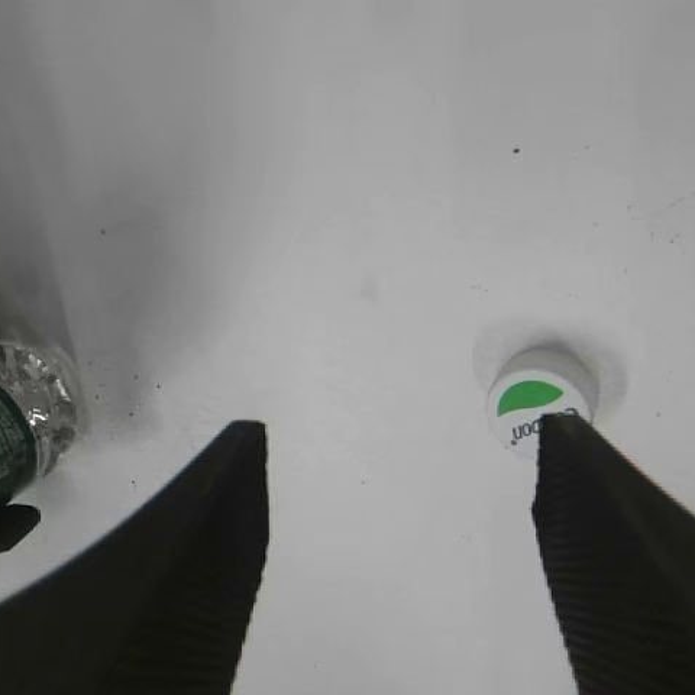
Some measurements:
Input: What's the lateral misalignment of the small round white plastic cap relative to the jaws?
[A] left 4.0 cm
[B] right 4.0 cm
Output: B
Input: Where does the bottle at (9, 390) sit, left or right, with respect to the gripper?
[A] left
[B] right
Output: A
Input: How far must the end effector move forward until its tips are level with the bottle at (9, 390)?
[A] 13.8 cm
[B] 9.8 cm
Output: A
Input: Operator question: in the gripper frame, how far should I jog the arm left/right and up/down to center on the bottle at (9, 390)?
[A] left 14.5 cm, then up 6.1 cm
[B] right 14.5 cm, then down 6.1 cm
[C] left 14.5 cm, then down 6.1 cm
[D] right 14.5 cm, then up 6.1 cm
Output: C
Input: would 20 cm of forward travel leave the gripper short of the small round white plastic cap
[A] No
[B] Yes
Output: A
